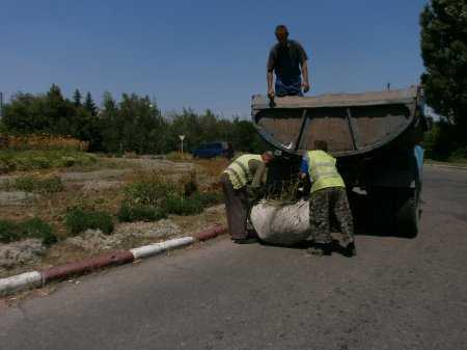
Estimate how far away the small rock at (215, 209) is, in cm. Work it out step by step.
Opposite edges: (204, 210), (224, 208)
Real size ≈ 37.1 cm
Size in pixels = √((224 − 204)² + (210 − 208)²) = 20 px
Focal length ≈ 450 px
Distance from the camera = focal length × real size / size in pixels = 450 × 37.1 / 20 = 834.8 cm
